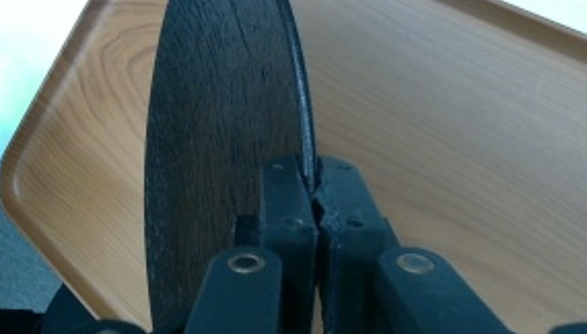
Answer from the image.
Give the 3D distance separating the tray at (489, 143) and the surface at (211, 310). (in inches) 7.3 inches
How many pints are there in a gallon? Eight pints
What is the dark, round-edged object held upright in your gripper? A black plate
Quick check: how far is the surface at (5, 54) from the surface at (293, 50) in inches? 13.3 inches
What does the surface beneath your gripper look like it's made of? It looks like wood, or something with a wood-grain finish.
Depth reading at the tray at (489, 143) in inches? 8.4 inches
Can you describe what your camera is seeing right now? My gripper's dark fingers are holding a black plate by its rim, tilted up on its edge, above a light-brown tray with a wood-grain pattern.
